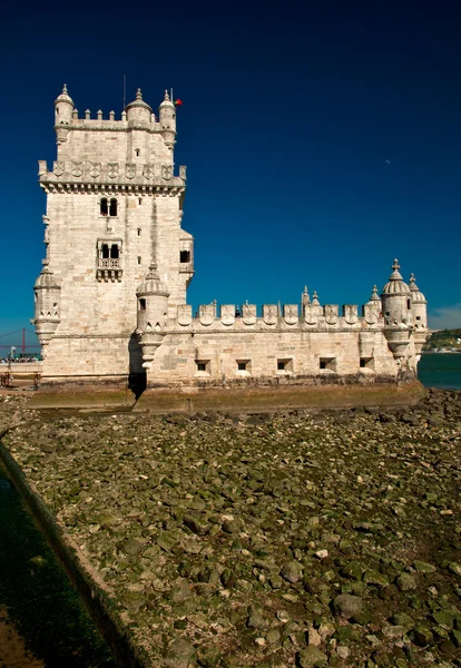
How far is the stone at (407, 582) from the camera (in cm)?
663.3
